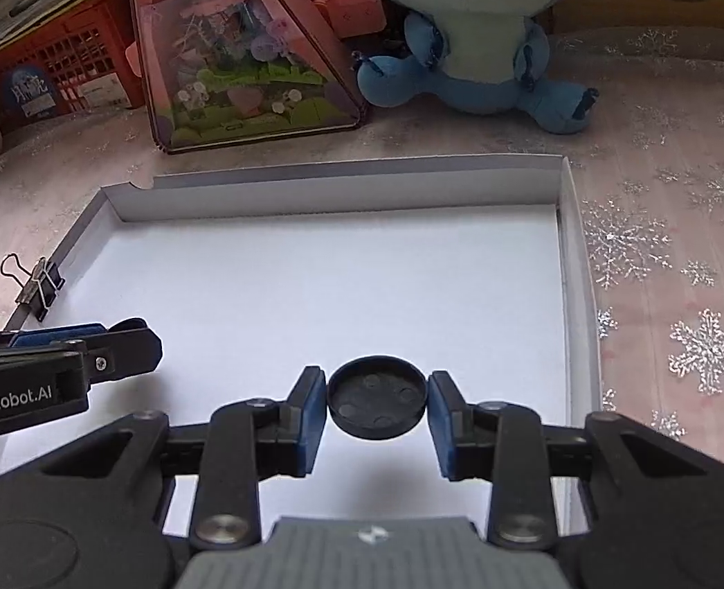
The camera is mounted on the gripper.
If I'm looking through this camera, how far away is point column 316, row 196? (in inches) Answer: 11.5 inches
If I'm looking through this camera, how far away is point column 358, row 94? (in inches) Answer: 13.8 inches
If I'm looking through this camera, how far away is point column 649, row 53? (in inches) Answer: 12.9 inches
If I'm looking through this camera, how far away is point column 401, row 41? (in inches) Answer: 13.3 inches
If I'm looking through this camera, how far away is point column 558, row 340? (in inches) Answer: 8.3 inches
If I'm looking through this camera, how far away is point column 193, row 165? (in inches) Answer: 15.2 inches
